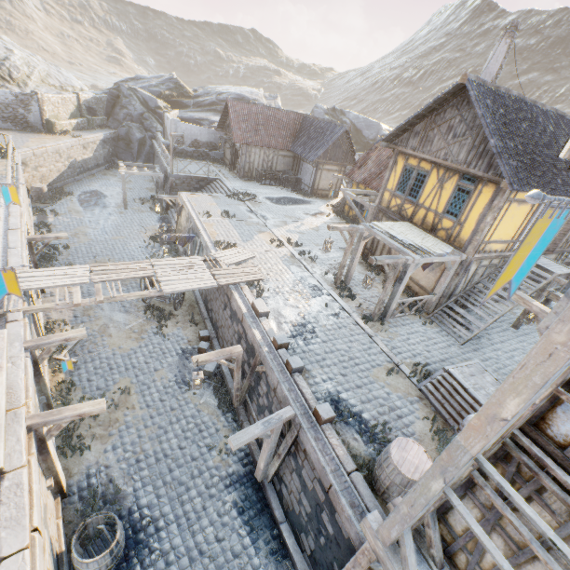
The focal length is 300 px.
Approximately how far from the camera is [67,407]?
679 cm

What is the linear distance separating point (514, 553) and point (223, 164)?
103 ft

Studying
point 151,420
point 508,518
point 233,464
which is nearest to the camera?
point 508,518

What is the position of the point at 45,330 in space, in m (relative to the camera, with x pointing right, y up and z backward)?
(-10.15, -1.90, -12.66)

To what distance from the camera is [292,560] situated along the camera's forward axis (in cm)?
772

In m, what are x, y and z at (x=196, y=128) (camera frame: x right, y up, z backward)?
(-8.70, 15.57, -29.26)

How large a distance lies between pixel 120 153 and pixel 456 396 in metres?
38.6

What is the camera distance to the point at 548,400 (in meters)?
3.59

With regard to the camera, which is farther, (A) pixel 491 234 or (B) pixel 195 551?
(A) pixel 491 234

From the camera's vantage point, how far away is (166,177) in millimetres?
26583

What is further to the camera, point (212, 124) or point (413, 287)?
point (212, 124)

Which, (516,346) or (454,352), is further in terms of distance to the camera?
(516,346)

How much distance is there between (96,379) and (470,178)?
16428 millimetres

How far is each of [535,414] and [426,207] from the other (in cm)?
1162

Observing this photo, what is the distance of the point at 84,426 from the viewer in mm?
9800

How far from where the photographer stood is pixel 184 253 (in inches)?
765

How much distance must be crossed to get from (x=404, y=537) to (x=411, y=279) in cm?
1172

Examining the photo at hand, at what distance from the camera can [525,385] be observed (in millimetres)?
2955

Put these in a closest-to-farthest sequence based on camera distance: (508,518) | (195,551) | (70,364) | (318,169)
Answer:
(508,518) → (195,551) → (70,364) → (318,169)

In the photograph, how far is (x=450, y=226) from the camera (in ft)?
41.6

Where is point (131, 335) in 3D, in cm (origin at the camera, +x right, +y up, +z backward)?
(-685, -226, -1338)

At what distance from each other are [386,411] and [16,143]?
30998mm

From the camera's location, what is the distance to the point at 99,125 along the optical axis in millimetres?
33805
